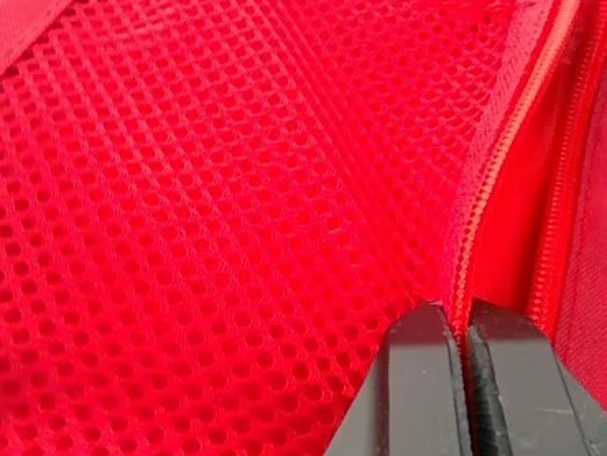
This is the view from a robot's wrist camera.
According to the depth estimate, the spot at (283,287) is 11cm from the camera.
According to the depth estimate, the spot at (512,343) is 7cm from the camera.
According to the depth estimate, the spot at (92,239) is 12cm from the camera.
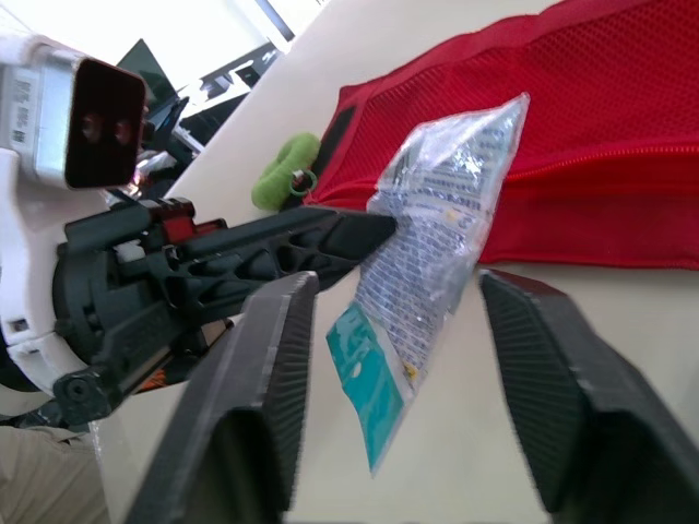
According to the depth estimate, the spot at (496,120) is 13cm from the camera.
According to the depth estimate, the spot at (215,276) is 15cm from the camera.
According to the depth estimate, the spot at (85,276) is 14cm from the camera.
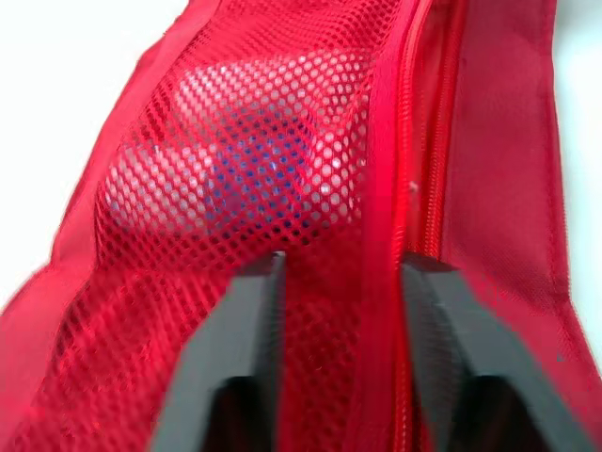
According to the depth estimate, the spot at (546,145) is 13cm from the camera.
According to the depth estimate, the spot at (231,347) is 6cm from the camera.
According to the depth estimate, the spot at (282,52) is 12cm from the camera.
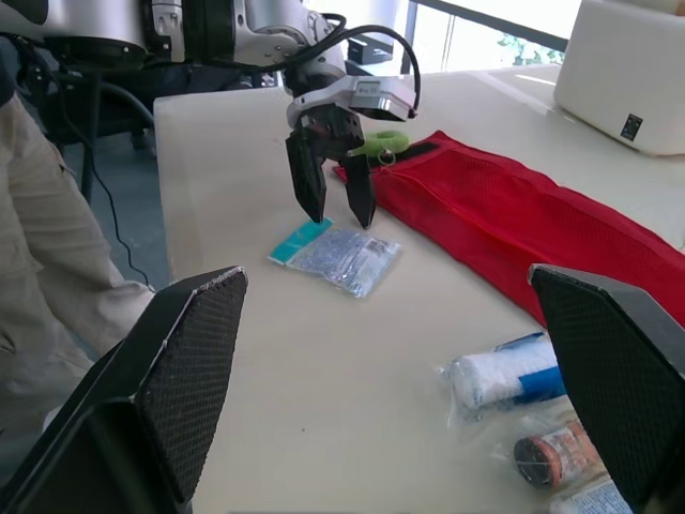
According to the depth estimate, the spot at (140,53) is 32cm from the camera.
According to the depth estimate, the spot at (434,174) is 49cm from the camera.
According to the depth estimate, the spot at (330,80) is 39cm from the camera.
